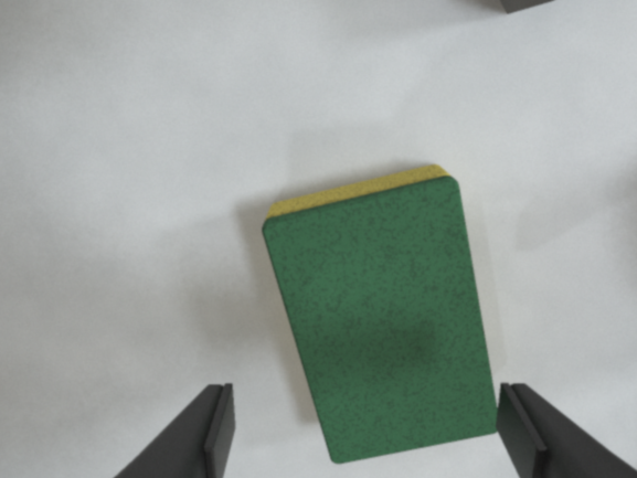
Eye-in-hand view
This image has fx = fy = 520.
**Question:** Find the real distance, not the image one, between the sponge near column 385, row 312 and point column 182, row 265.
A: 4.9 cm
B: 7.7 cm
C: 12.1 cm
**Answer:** B

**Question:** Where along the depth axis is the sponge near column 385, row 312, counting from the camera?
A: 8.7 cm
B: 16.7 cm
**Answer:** B

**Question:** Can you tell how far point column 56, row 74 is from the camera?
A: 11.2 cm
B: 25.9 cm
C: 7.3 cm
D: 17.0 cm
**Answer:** D

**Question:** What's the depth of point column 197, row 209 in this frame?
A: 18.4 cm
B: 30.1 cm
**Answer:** A

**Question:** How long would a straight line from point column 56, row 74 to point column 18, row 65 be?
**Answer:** 1.2 cm

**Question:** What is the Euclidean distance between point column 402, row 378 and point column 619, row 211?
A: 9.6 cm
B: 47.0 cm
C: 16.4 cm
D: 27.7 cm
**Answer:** A

